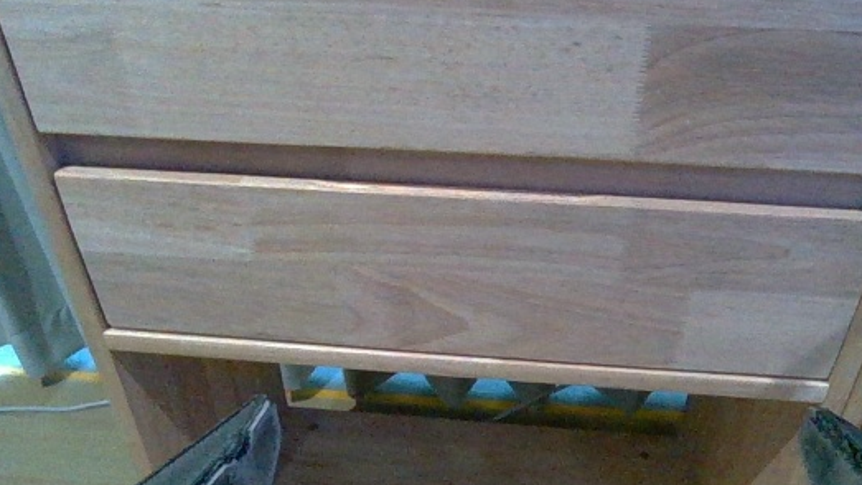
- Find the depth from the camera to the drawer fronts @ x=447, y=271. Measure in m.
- Around 0.447 meters
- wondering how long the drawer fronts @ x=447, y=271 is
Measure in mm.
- Around 537 millimeters
